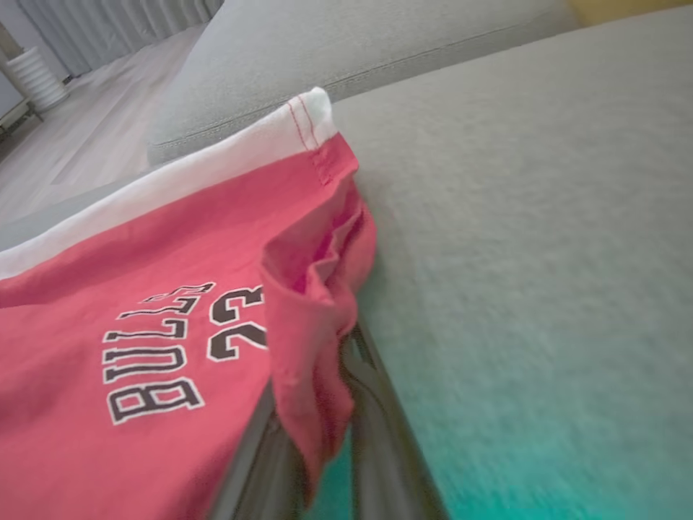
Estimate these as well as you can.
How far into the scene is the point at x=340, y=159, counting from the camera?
155 mm
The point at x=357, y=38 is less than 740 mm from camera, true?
yes
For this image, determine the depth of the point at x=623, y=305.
102 mm
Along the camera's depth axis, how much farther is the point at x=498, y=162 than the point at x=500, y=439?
72 mm
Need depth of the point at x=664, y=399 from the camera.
84 mm
